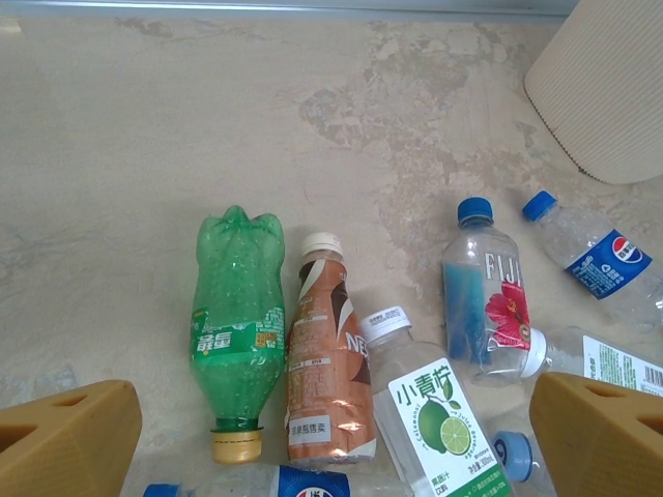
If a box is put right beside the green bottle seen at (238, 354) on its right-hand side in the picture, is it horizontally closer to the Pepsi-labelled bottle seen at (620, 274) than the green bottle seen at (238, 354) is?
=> yes
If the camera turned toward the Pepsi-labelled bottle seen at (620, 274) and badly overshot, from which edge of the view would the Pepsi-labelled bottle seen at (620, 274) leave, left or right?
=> left
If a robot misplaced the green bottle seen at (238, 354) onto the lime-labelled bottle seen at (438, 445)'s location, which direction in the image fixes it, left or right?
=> left
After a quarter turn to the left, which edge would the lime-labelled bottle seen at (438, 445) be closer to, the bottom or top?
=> top
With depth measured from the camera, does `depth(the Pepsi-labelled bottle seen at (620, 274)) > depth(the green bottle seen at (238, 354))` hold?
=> yes
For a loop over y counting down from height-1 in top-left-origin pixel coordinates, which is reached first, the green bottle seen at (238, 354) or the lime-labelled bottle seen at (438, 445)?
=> the lime-labelled bottle
